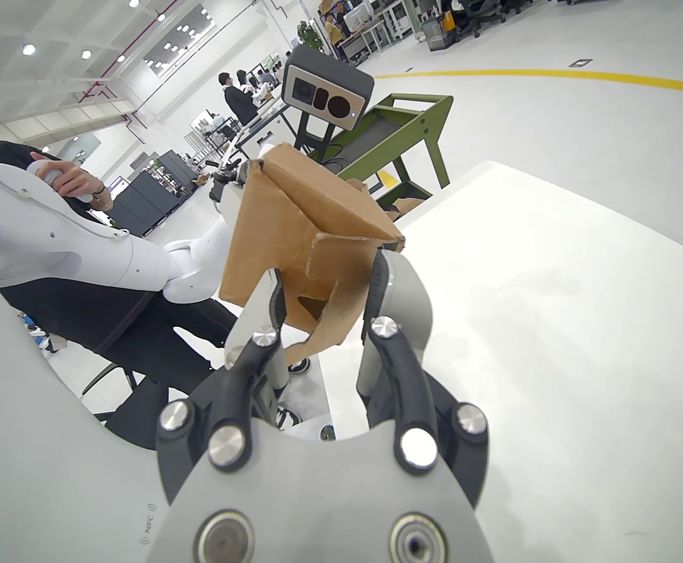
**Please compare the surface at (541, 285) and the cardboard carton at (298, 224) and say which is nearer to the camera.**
the cardboard carton at (298, 224)

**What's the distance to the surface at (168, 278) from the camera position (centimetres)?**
45.1 centimetres

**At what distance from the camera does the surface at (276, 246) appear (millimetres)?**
126 millimetres

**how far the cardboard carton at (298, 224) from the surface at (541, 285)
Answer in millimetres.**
441 millimetres

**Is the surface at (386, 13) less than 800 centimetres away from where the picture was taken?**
yes

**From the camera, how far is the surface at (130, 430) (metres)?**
0.986 metres

